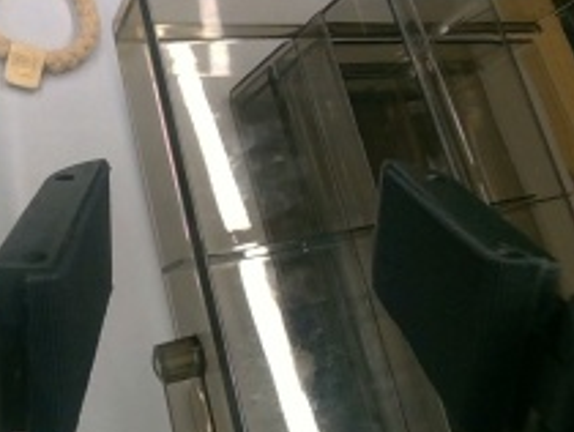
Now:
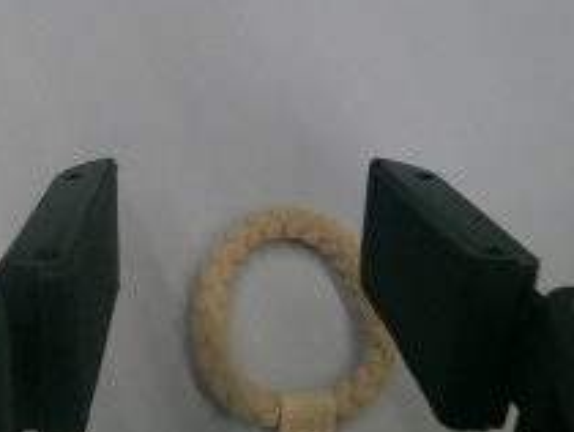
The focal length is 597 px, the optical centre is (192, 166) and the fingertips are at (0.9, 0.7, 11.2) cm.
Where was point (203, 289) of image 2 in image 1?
out of view
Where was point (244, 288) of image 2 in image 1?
out of view
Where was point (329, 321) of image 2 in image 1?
[58, 22]
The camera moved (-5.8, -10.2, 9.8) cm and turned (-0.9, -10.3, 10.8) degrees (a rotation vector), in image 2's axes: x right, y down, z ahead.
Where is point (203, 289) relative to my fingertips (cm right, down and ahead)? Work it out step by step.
Match in image 1: out of view, so can't triangulate
Depth ≈ 15.1 cm
Right of the camera = (x - centre x) · depth / focal length = (203 - 192) · 15.1 / 597 = 0.3 cm
Down from the camera = (y - centre y) · depth / focal length = (289 - 166) · 15.1 / 597 = 3.1 cm
From the fingertips = (right, down, depth) - fingertips = (0.3, 3.1, 15.1) - (0.9, 0.7, 11.2) = (-0.6, 2.4, 3.9) cm
Is that point where the fingertips would close? no
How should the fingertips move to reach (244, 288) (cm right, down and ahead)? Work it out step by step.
Match in image 1: out of view, so can't triangulate
Depth ≈ 15.8 cm
Right of the camera = (x - centre x) · depth / focal length = (244 - 192) · 15.8 / 597 = 1.4 cm
Down from the camera = (y - centre y) · depth / focal length = (288 - 166) · 15.8 / 597 = 3.2 cm
From the fingertips = (right, down, depth) - fingertips = (1.4, 3.2, 15.8) - (0.9, 0.7, 11.2) = (0.5, 2.5, 4.6) cm
Is that point where the fingertips would close? no
